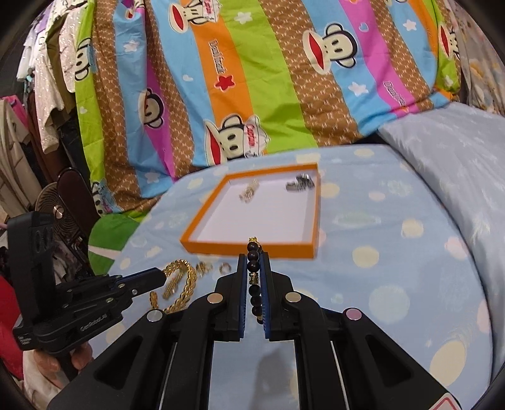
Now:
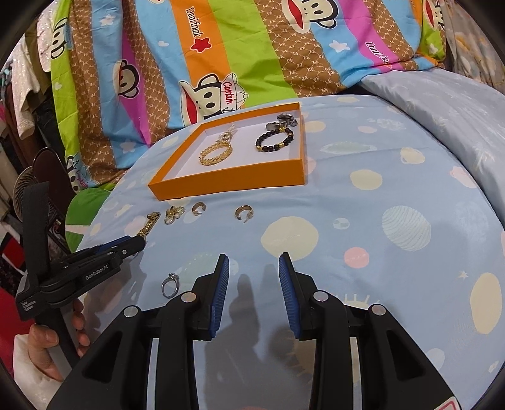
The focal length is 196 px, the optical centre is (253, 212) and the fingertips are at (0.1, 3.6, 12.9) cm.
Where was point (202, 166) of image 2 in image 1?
[228, 230]
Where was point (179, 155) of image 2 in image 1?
[205, 210]
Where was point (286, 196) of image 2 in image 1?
[297, 270]
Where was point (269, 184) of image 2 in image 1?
[284, 257]
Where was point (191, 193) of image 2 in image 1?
[218, 252]
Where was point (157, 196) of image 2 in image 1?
[187, 249]
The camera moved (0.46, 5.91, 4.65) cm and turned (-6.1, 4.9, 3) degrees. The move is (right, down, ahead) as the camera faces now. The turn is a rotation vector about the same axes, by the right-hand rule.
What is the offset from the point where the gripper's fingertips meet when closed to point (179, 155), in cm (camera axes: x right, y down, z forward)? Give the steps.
Match in image 1: (205, 210)
Lens distortion: too large to triangulate
Depth by eye ≈ 30.9 cm
Right of the camera ≈ -12.8 cm
Down from the camera ≈ -9.8 cm
Offset = (right, down, depth) - fingertips = (-12.8, -9.8, 30.9) - (0.1, 3.6, 12.9) = (-12.9, -13.4, 18.0) cm
Between the fingers? no
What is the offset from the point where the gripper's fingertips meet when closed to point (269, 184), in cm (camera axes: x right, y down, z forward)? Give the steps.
Match in image 1: (284, 257)
Lens distortion: small
Corrected for the turn = (284, 257) rotated by (6.1, -4.9, -3) degrees = (268, 234)
Shift in y = 234 - 184 = 50 px
Pixels from centre = 234 - 212 = 22 px
Depth = (focal length · move down - pixels from centre · move ahead) / shift = (196 · 5.91 - 22 · 4.65) / 50 = (1158.36 - 102.3) / 50 = 1056.06 / 50 = 21.1 cm
Right of the camera = (x - centre x) · depth / focal length = (269 - 253) · 21.1 / 196 = 1.7 cm
Down from the camera = (y - centre y) · depth / focal length = (184 - 212) · 21.1 / 196 = -3.0 cm
Offset = (right, down, depth) - fingertips = (1.7, -3.0, 21.1) - (0.1, 3.6, 12.9) = (1.6, -6.6, 8.2) cm
Between the fingers? no
